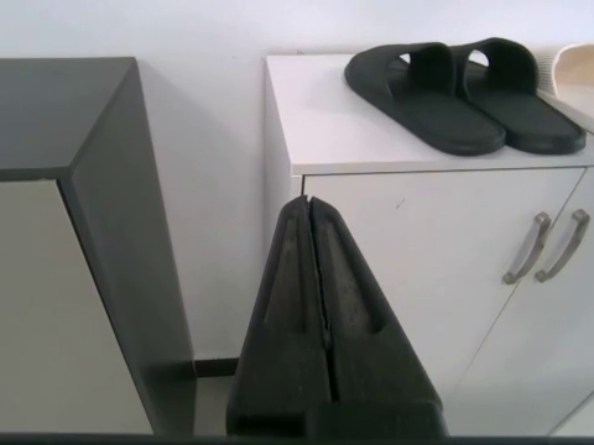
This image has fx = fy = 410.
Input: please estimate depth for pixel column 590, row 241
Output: Approximately 29.9 cm.
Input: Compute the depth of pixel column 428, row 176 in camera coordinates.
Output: It's roughly 24.3 cm from the lens.
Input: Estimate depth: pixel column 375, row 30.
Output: Its depth is about 38.3 cm.
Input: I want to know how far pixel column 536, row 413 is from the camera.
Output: Depth: 50.2 cm.
